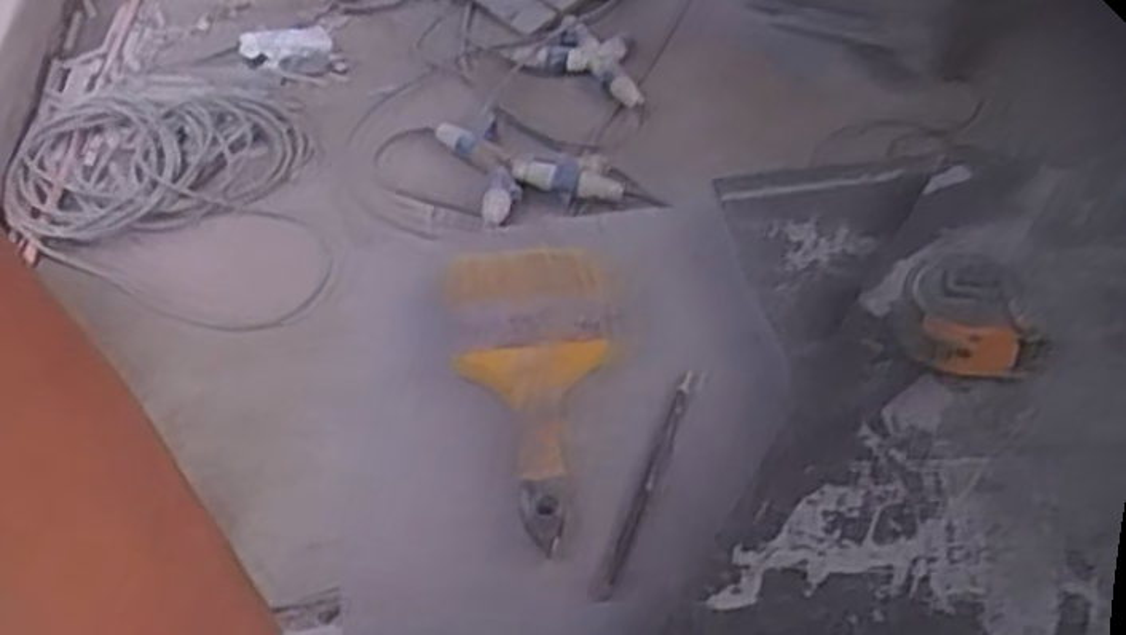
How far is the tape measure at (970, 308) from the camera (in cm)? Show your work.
Edge pixels: (895, 336), (1045, 336)
Real span parallel to the image plane ~ 8.3 cm
Span in the image = 1045 - 895 = 150 px
Focal length ~ 1130 px
Distance = focal length * real span / span in the image = 1130 * 8.3 / 150 = 62.5 cm
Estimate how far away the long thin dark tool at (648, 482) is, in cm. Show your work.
Edge pixels: (692, 369), (600, 601)
Real span parallel to the image plane ~ 13.8 cm
Span in the image = sqrt((692 - 600)**2 + (601 - 369)**2) = 250 px
Distance = focal length * real span / span in the image = 1130 * 13.8 / 250 = 62.4 cm
